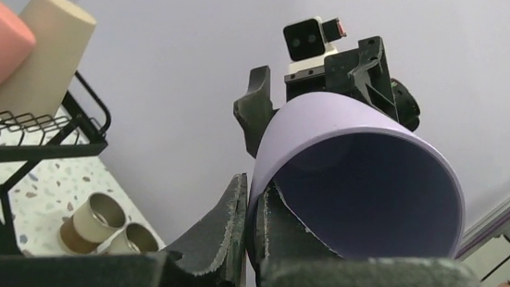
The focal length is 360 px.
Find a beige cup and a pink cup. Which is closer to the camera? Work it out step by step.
Beige cup: pixel (90, 232), depth ≈ 57.6 cm
Pink cup: pixel (6, 42), depth ≈ 29.9 cm
Comparison: 29.9 < 57.6
Closer to the camera: pink cup
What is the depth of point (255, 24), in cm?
84.0
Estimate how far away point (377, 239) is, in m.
0.159
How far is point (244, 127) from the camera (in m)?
0.297
